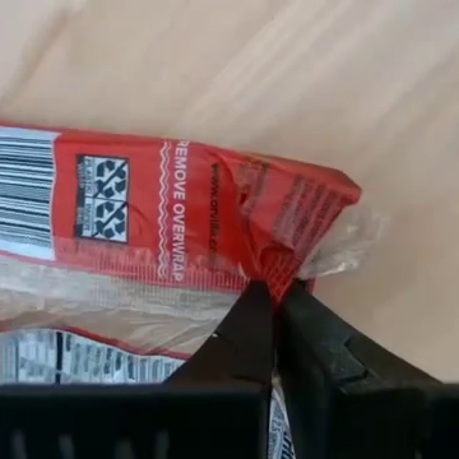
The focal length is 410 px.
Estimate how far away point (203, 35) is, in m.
0.13
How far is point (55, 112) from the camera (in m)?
0.14
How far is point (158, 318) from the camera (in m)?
0.13
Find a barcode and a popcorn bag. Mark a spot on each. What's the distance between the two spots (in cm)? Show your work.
Barcode: pixel (14, 231), depth: about 12.8 cm
Popcorn bag: pixel (79, 241), depth: about 12.3 cm
Offset in the image plane: about 2.2 cm
Depth offset = 12.8 - 12.3 = 0.5 cm
Distance = sqrt(offset in the image plane^2 + depth offset^2) = sqrt(2.2^2 + 0.5^2) = 2.3 cm
